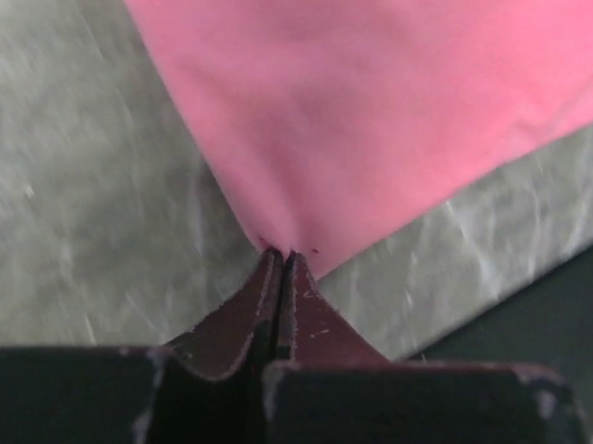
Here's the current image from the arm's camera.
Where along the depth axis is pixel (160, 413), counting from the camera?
1.5in

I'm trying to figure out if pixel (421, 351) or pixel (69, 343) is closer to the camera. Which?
pixel (69, 343)

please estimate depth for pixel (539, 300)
8.7in

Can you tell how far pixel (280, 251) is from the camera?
5.7in

